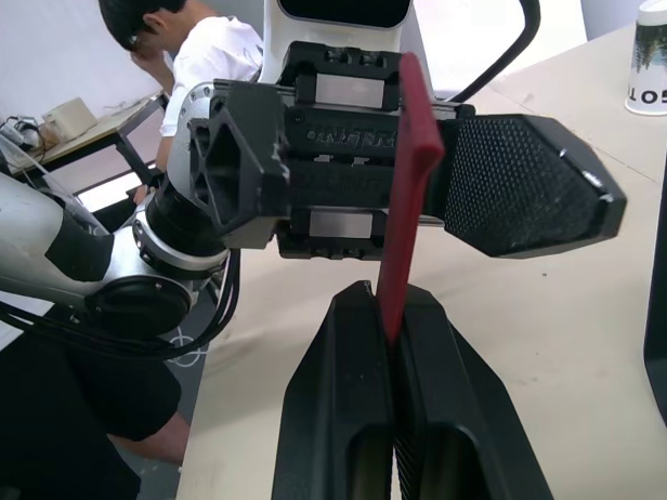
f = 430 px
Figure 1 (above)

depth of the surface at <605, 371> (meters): 0.22
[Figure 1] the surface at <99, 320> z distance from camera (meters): 0.29
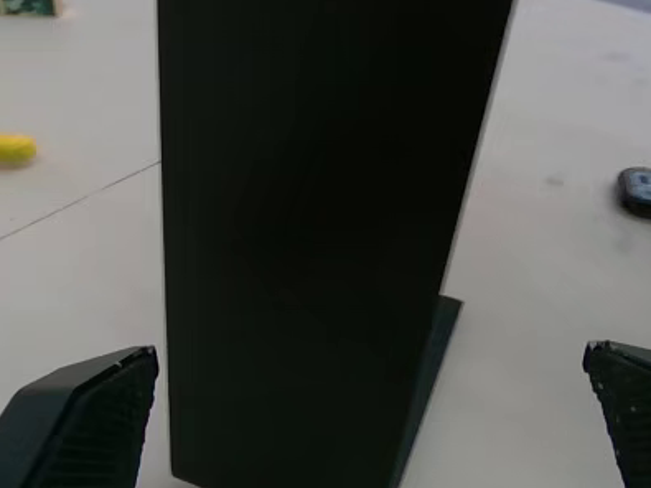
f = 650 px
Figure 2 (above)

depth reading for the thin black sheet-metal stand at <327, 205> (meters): 0.11
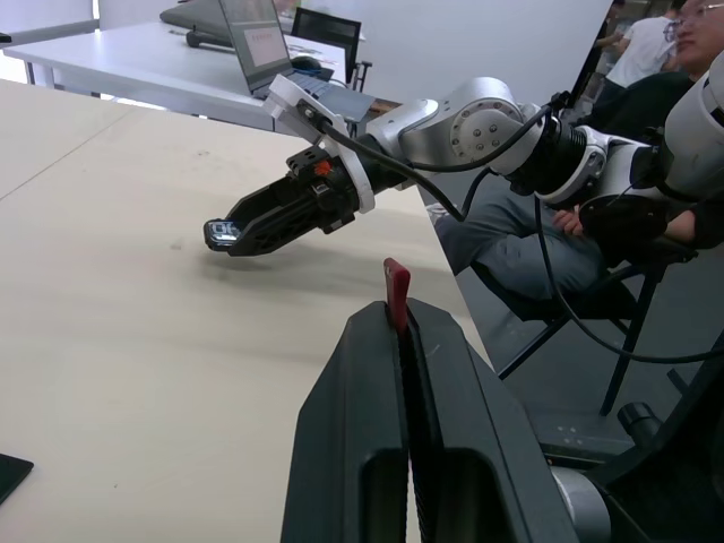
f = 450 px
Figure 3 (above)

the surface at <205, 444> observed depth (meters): 0.22
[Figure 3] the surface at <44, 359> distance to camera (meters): 0.24
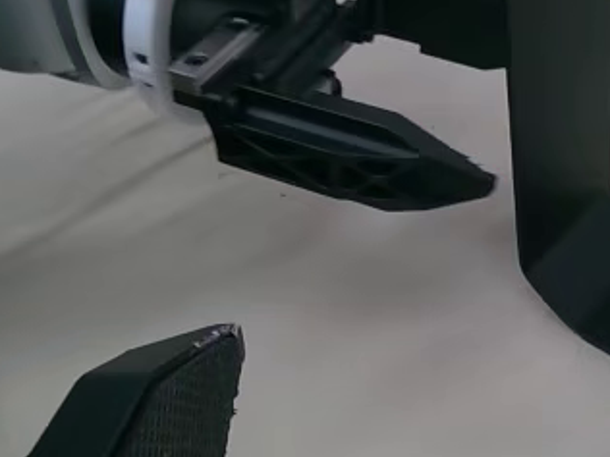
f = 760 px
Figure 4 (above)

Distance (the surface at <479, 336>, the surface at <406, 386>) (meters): 0.03
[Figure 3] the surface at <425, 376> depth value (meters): 0.07
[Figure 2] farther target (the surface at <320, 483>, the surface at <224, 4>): surface at <320, 483>
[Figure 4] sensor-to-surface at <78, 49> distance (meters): 0.26
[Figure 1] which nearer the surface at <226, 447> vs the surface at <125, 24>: surface at <226, 447>
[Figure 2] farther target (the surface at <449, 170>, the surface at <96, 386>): surface at <449, 170>
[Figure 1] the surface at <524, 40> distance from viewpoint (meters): 0.15
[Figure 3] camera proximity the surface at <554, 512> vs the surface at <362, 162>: surface at <554, 512>
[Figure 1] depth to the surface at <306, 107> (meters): 0.12
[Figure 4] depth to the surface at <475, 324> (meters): 0.25
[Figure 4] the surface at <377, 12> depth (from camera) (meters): 0.26
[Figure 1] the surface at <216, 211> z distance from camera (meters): 0.10
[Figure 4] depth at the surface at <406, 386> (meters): 0.24
